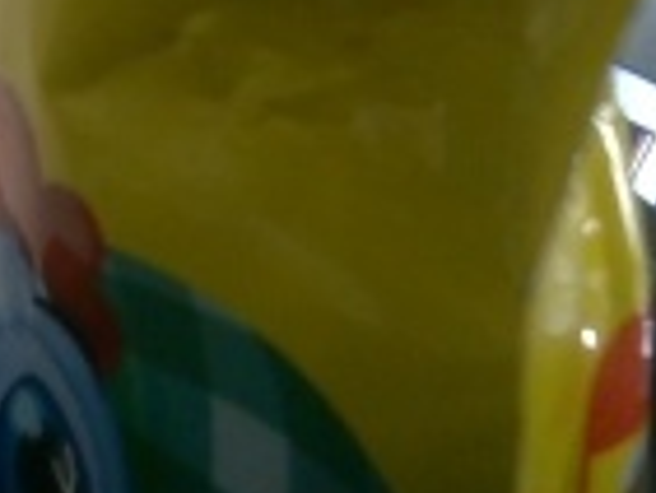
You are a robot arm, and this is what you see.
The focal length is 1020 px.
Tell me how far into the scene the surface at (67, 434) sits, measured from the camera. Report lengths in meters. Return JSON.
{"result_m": 0.06}
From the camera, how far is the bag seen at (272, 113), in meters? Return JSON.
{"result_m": 0.06}
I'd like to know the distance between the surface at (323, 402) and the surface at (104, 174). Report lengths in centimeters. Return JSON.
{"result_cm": 2}
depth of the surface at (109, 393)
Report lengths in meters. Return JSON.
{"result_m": 0.06}
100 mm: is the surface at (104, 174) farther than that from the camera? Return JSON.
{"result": false}
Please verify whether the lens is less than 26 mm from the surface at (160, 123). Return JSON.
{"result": false}
